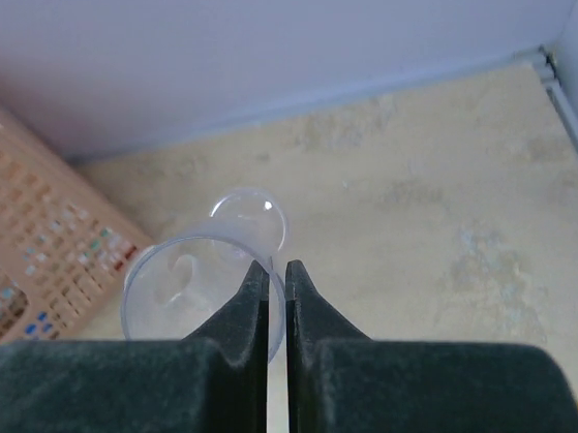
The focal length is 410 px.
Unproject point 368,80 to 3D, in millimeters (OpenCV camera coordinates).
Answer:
(122, -209, 629)

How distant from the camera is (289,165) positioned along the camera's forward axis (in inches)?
23.70

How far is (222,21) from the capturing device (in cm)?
53.6

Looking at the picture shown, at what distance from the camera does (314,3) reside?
52.3 cm

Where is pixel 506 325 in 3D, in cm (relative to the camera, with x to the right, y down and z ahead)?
(23.2, 11.6, 43.2)

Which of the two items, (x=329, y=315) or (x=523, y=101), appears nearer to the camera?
(x=329, y=315)

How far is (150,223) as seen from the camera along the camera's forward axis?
24.27 inches

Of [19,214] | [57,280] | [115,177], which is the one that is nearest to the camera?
[19,214]

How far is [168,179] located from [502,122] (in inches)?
19.50

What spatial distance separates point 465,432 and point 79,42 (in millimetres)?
651

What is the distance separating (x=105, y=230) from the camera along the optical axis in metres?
0.512

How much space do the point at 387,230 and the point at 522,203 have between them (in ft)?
0.534

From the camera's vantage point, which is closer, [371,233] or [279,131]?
[371,233]

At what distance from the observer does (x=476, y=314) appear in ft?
1.456

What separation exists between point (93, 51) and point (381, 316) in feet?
1.712

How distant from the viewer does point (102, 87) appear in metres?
0.613

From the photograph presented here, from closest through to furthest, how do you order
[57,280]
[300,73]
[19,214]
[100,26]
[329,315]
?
[329,315], [19,214], [57,280], [100,26], [300,73]

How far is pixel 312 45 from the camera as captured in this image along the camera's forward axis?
1.891ft

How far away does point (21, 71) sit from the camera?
58.2 cm

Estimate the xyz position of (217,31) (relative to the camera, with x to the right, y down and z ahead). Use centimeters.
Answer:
(-9.6, -24.9, 54.8)

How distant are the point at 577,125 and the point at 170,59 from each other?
0.555m

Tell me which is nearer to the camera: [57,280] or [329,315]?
[329,315]

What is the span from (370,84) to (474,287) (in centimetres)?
34.3
